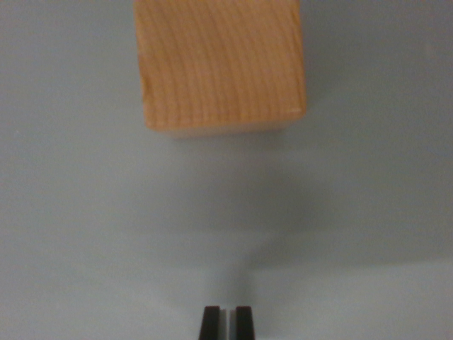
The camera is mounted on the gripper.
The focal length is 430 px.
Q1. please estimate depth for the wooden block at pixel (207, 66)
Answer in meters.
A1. 0.116 m

